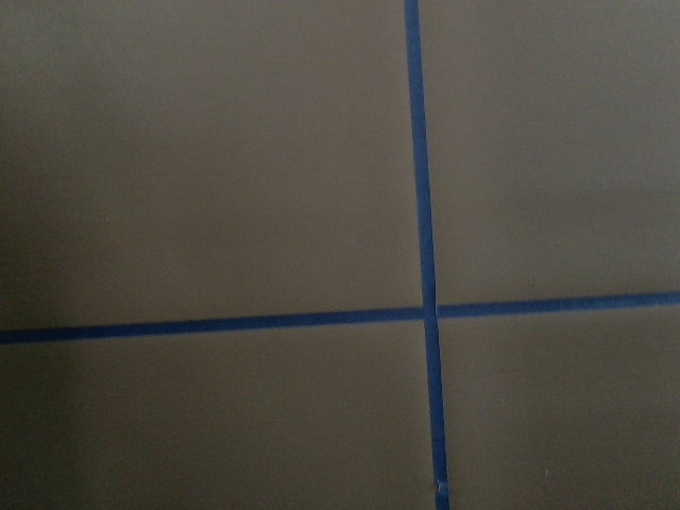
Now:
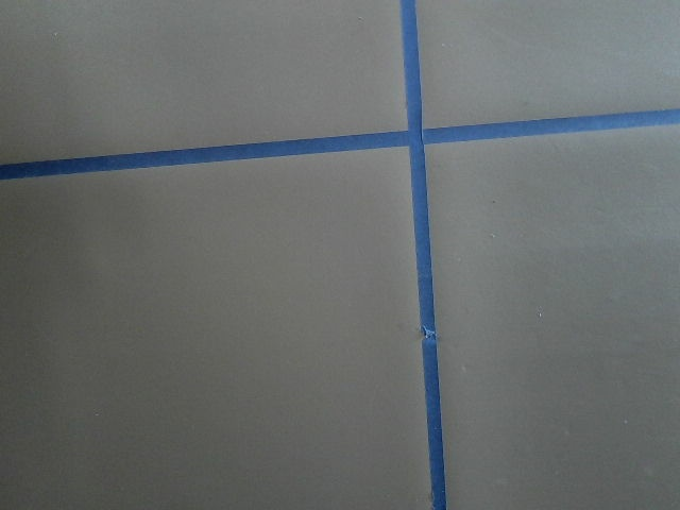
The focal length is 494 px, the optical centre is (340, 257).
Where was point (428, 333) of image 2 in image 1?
[441, 486]
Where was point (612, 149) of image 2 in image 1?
[614, 326]
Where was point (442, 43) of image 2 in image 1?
[455, 229]
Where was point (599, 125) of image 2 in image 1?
[602, 305]
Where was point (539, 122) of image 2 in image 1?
[545, 301]
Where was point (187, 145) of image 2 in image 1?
[225, 314]
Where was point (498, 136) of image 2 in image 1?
[507, 313]
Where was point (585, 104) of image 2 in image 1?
[589, 285]
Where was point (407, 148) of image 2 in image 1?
[422, 321]
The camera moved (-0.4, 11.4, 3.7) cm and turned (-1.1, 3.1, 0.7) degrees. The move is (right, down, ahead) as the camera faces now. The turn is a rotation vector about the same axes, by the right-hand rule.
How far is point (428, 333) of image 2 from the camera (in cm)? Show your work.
Match in image 1: (441, 486)
Lens distortion: small
Corrected for the turn = (441, 486) rotated by (1.1, -3.1, -0.7) degrees = (415, 471)
Parallax in y = 471 − 333 = 138 px
Pixels from centre = 471 − 257 = 214 px
Depth = (focal length × move down − pixels from centre × move ahead) / parallax = (494 × 11.4 − 214 × 3.7) / 138 = (5631.6 − 791.8) / 138 = 4839.8 / 138 = 35.1 cm
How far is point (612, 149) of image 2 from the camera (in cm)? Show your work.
Match in image 1: (614, 326)
Lens distortion: small
Corrected for the turn = (614, 326) rotated by (1.1, -3.1, -0.7) degrees = (580, 311)
Parallax in y = 311 − 149 = 162 px
Pixels from centre = 311 − 257 = 54 px
Depth = (focal length × move down − pixels from centre × move ahead) / parallax = (494 × 11.4 − 54 × 3.7) / 162 = (5631.6 − 199.8) / 162 = 5431.8 / 162 = 33.5 cm
